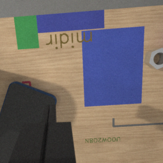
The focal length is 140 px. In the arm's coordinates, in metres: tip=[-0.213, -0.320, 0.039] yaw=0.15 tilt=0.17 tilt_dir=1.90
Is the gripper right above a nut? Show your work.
Nut: at (162, 59)
Spot straight below the gripper: (56, 88)
Offset right in the image ≈ 0.153 m
Offset up in the image ≈ 0.041 m
Image right, in the arm's axes = (cos(yaw), sin(yaw)) = (cos(0.15), sin(0.15)) = (0.989, 0.149)
Image up, in the arm's axes = (-sin(yaw), cos(yaw)) = (-0.149, 0.989)
Move = offset right * image right + offset up * image up = 0.153 * (0.989, 0.149) + 0.041 * (-0.149, 0.989) = (0.145, 0.063) m
New position = tip + move = (-0.213, -0.320) + (0.145, 0.063) = (-0.068, -0.257) m
Length of the move = sqrt(0.145^2 + 0.063^2) = 0.158 m
Lined up (within 0.02 m)? 0.158 >= 0.02, so no
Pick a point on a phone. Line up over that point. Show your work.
Phone: at (13, 117)
Spot straight below the gripper: (56, 88)
Offset right in the image ≈ -0.067 m
Offset up in the image ≈ -0.041 m
Image right, in the arm's axes = (cos(yaw), sin(yaw)) = (cos(0.15), sin(0.15)) = (0.989, 0.149)
Image up, in the arm's axes = (-sin(yaw), cos(yaw)) = (-0.149, 0.989)
Move = offset right * image right + offset up * image up = -0.067 * (0.989, 0.149) + (-0.041) * (-0.149, 0.989) = (-0.060, -0.051) m
New position = tip + move = (-0.213, -0.320) + (-0.060, -0.051) = (-0.273, -0.371) m
Length of the move = sqrt((-0.060)^2 + (-0.051)^2) = 0.079 m
Lined up before moving (within 0.02 m)? 0.079 >= 0.02, so no
